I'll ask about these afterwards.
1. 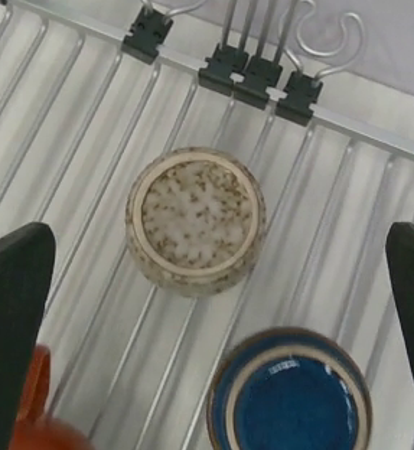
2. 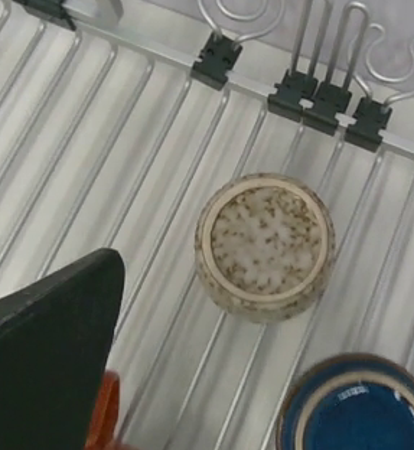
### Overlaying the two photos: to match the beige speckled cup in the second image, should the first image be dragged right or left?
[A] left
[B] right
[B]

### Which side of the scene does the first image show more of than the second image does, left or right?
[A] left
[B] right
[B]

